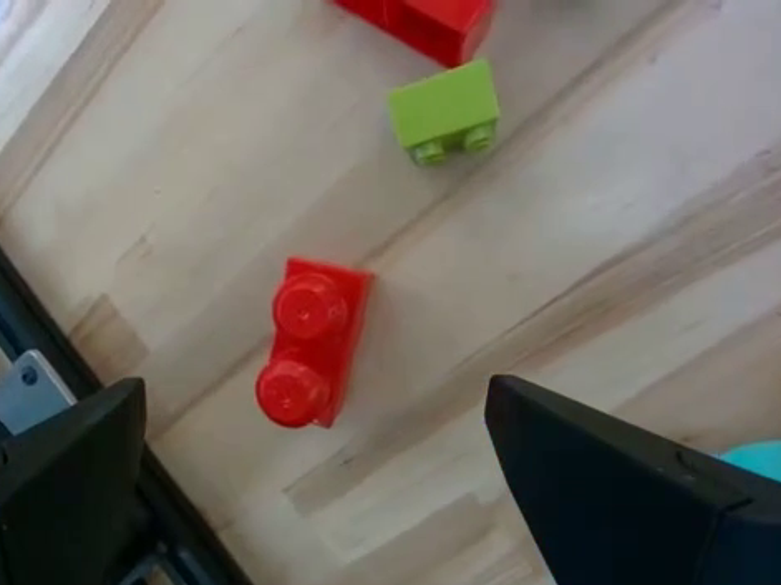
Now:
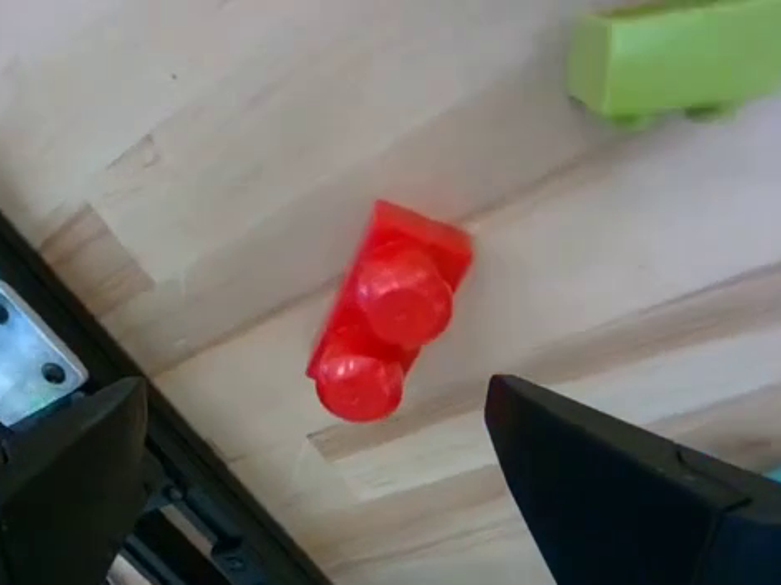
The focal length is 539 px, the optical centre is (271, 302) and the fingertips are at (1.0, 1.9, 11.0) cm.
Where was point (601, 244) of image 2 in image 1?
[474, 264]
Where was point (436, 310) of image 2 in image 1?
[333, 311]
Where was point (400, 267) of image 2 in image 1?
[298, 278]
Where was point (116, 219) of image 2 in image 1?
[123, 302]
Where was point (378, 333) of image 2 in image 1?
[288, 330]
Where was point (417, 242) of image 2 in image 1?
[317, 270]
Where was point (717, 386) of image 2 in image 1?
[621, 382]
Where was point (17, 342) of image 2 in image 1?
[42, 398]
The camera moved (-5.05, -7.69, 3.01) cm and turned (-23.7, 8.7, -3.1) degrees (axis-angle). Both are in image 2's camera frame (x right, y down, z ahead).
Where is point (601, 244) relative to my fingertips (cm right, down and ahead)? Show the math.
In image 1: (474, 264)
Lens distortion: small
Without the rotation = (474, 264) rotated by (23.7, -8.7, 3.1) degrees = (410, 37)
Shift in y = 37 - 244 = -207 px
Pixels from centre = 37 - 302 = -265 px
Depth = (focal length * move down - pixels from centre * move ahead) / shift = (539 * (-7.69) - (-265) * 3.01) / (-207) = (-4144.91 - (-797.65)) / (-207) = -3347.26 / (-207) = 16.2 cm
Right of the camera ~ 10.1 cm
Down from the camera ~ -1.8 cm
From the fingertips = (right, down, depth) - fingertips = (10.1, -1.8, 16.2) - (1.0, 1.9, 11.0) = (9.1, -3.7, 5.2) cm
Between the fingers? no
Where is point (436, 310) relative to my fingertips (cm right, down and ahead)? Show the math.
In image 1: (333, 311)
Lens distortion: small
Without the rotation = (333, 311) rotated by (23.7, -8.7, 3.1) degrees = (257, 78)
Shift in y = 78 - 310 = -232 px
Pixels from centre = 78 - 302 = -224 px
Depth = (focal length * move down - pixels from centre * move ahead) / shift = (539 * (-7.69) - (-224) * 3.01) / (-232) = (-4144.91 - (-674.24)) / (-232) = -3470.67 / (-232) = 15.0 cm
Right of the camera = (x - centre x) * depth / focal length = (436 - 271) * 15.0 / 539 = 4.6 cm
Down from the camera = (y - centre y) * depth / focal length = (310 - 302) * 15.0 / 539 = 0.2 cm
From the fingertips = (right, down, depth) - fingertips = (4.6, 0.2, 15.0) - (1.0, 1.9, 11.0) = (3.6, -1.7, 4.0) cm
Between the fingers? no
